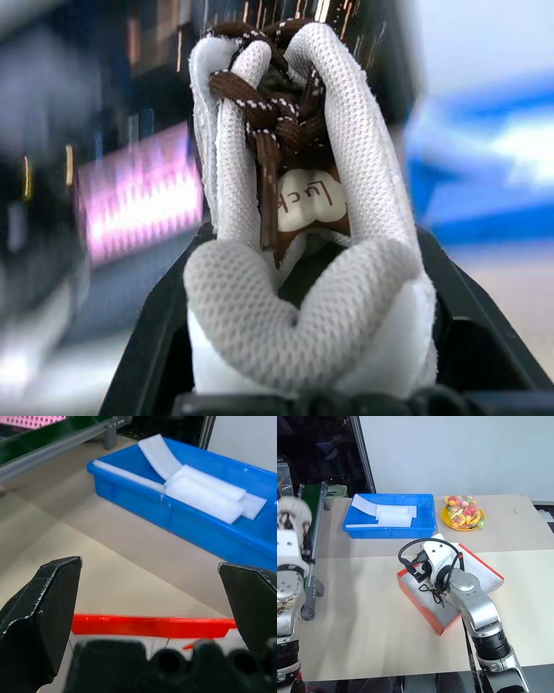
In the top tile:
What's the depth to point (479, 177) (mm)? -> 361 mm
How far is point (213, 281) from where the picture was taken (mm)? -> 58 mm
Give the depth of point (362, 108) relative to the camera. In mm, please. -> 70 mm
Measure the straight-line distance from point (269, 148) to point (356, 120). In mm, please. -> 19 mm
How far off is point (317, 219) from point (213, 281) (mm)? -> 34 mm
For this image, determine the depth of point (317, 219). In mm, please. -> 83 mm
